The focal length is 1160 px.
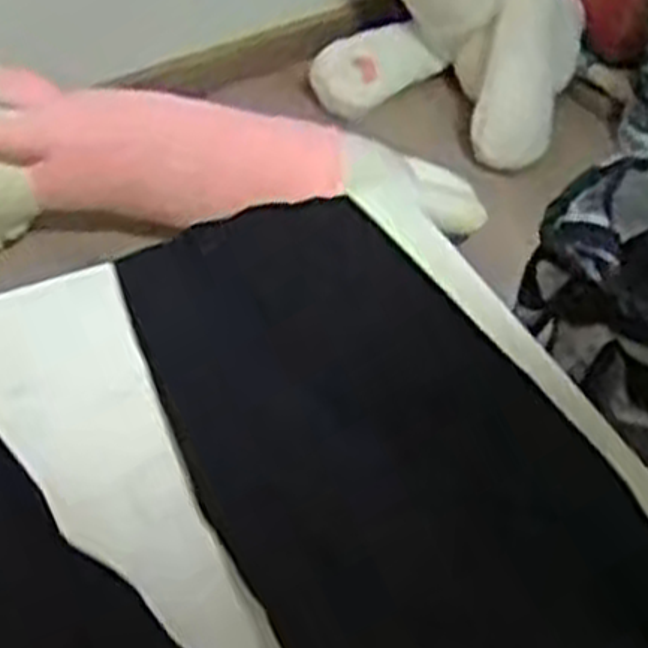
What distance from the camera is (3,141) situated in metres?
1.355

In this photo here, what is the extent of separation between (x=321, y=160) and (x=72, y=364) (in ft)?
2.870

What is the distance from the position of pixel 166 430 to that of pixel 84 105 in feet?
2.856

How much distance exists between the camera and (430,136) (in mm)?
1680

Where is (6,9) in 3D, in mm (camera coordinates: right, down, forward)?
(-373, -364, 1379)

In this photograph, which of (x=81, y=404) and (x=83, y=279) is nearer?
(x=81, y=404)

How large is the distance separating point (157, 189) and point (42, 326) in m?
0.759

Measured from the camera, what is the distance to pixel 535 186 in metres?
1.637

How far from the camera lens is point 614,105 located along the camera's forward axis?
1721 mm

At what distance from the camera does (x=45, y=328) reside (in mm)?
715

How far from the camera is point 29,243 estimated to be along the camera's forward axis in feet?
4.890

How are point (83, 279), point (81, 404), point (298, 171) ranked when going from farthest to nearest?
point (298, 171), point (83, 279), point (81, 404)

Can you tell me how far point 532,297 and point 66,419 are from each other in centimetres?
43.8

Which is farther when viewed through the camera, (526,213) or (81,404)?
(526,213)

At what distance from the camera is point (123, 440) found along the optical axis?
0.664 meters

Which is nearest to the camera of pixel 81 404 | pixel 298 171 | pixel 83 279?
pixel 81 404

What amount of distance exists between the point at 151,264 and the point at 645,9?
1.126m

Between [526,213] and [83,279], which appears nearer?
[83,279]

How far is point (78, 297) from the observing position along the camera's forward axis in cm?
73.9

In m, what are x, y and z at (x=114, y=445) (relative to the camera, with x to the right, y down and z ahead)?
(-0.122, 0.070, 0.663)

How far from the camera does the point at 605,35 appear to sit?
1.707m

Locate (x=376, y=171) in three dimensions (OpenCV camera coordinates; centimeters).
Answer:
(6.0, -18.7, 153.3)

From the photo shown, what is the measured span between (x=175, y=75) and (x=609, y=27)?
603 millimetres
